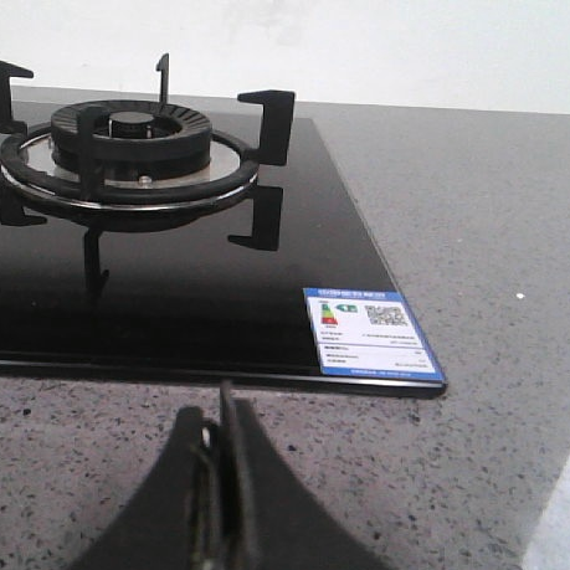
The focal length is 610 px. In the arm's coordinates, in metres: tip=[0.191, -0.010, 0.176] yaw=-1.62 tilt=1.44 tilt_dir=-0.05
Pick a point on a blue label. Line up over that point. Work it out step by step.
Blue label: at (370, 333)
Spot straight below the gripper: below the picture
Offset right in the picture ≈ 0.066 m
Offset up in the picture ≈ 0.128 m
Picture right, in the arm's axes = (cos(yaw), sin(yaw)) = (cos(-1.62), sin(-1.62)) = (-0.049, -0.999)
Picture up, in the arm's axes = (-sin(yaw), cos(yaw)) = (0.999, -0.049)
Move = offset right × picture right + offset up × picture up = 0.066 × (-0.049, -0.999) + 0.128 × (0.999, -0.049) = (0.125, -0.072) m
New position = tip + move = (0.191, -0.010) + (0.125, -0.072) = (0.316, -0.082) m
Distance to move = √(0.125² + (-0.072)²) = 0.144 m
Already lined up (within 0.02 m)? 0.144 ≥ 0.02, so no
